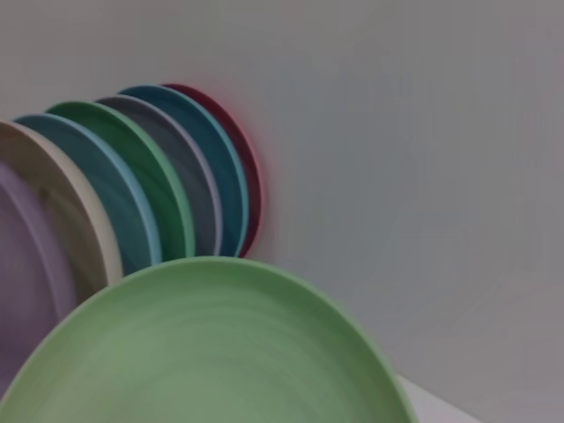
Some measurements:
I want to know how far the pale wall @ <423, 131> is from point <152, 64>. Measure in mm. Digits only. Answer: 274
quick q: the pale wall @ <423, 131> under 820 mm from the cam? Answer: Yes
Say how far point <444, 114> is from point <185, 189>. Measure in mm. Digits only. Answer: 197
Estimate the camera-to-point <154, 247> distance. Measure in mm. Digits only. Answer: 361
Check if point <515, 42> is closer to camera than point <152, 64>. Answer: Yes
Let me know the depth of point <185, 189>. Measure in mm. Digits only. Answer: 400
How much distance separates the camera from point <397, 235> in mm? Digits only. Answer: 434
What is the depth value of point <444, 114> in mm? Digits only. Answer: 386
